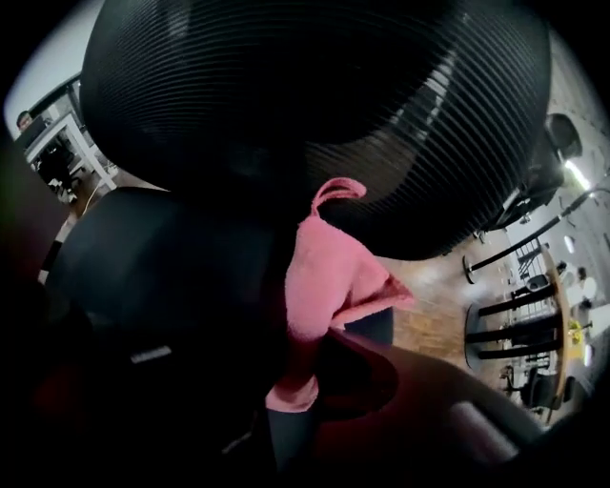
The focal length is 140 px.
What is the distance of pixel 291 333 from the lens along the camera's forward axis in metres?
0.086

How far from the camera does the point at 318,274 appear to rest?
0.095m

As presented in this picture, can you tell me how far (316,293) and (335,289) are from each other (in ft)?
0.043

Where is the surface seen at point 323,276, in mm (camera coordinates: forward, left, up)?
(95, -12, -23)

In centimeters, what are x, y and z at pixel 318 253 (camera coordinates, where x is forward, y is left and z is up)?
(9.9, -0.9, -0.8)

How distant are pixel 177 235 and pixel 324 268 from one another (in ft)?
0.477

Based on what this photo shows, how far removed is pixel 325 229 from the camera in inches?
4.14

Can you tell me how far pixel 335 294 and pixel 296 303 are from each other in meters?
0.026

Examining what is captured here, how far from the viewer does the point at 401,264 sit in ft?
2.458

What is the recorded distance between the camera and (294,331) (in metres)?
0.085

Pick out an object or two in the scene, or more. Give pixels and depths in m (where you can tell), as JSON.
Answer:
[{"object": "cloth", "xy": [328, 276], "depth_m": 0.095}, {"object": "black mesh backrest", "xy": [314, 105]}]

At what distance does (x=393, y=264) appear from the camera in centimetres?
73.5

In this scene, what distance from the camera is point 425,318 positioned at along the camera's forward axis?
2.070ft

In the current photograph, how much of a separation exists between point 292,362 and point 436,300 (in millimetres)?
1075

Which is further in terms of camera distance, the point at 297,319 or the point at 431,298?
the point at 431,298

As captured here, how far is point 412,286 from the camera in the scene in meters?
0.702
